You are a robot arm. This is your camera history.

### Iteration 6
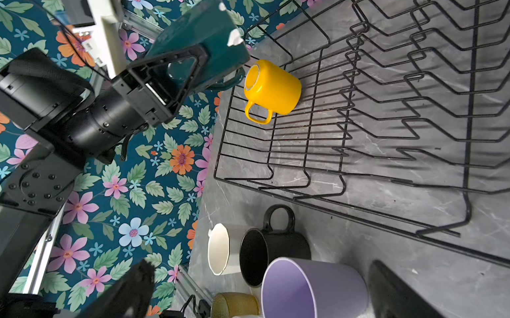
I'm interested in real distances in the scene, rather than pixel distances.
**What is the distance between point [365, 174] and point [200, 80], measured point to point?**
26.5 cm.

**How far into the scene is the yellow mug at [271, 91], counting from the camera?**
41.9 cm.

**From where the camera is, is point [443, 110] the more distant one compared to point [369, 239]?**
No.

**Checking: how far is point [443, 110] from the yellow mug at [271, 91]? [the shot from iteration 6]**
25.9 cm.


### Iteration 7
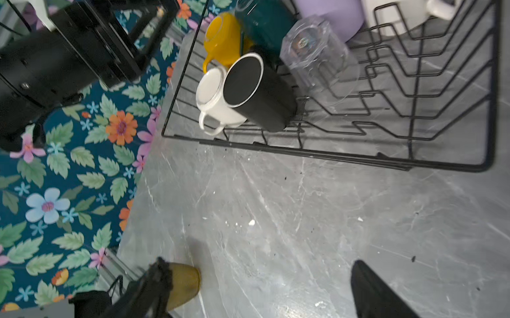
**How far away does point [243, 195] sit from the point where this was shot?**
41.7 cm.

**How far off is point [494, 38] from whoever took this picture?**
15.4 cm.

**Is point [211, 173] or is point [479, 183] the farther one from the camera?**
Point [211, 173].

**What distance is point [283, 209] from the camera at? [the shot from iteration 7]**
35.8 cm.

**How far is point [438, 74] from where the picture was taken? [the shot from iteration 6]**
28.3 cm.

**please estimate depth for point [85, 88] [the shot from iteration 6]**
27.1 cm.

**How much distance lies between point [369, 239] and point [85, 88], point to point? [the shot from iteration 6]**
41.9 cm.

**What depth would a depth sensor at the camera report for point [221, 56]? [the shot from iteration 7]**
41.0 cm.

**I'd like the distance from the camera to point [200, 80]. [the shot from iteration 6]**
26.2 cm.

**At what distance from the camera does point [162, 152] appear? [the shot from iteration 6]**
80.6 cm.

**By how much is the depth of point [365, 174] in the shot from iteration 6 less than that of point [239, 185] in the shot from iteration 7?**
9.7 cm.

